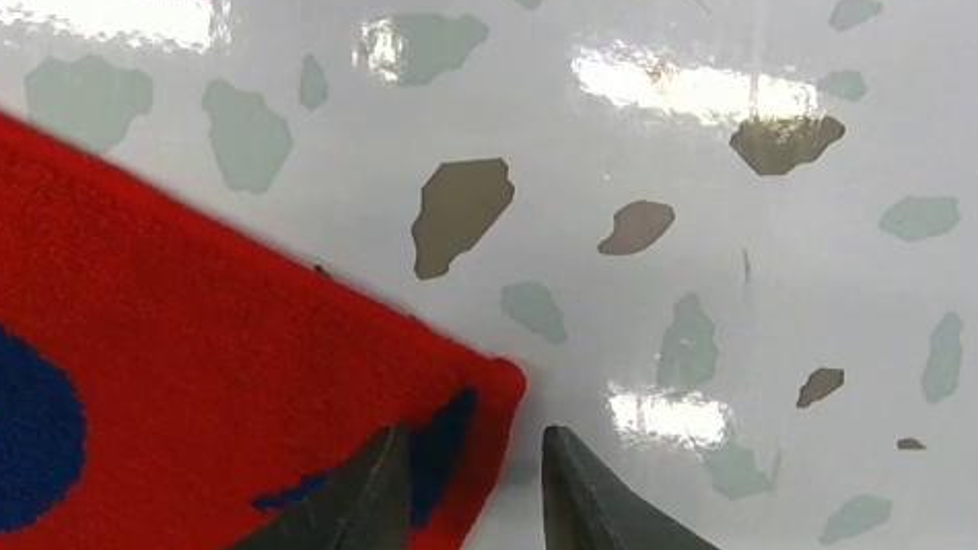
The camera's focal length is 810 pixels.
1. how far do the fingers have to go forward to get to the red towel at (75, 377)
12 mm
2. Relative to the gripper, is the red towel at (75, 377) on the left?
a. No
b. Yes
b.
